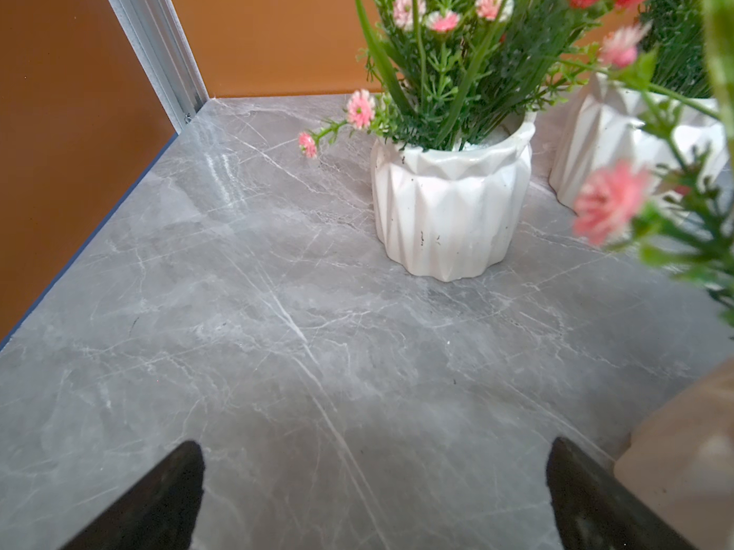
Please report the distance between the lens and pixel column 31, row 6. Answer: Maybe 279 mm.
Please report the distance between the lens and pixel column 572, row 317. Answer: Maybe 193 mm.
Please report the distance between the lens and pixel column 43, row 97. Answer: Maybe 292 mm.
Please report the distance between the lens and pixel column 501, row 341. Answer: Maybe 189 mm.
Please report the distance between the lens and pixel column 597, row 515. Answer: Maybe 79 mm.
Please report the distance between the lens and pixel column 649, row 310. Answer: Maybe 190 mm.
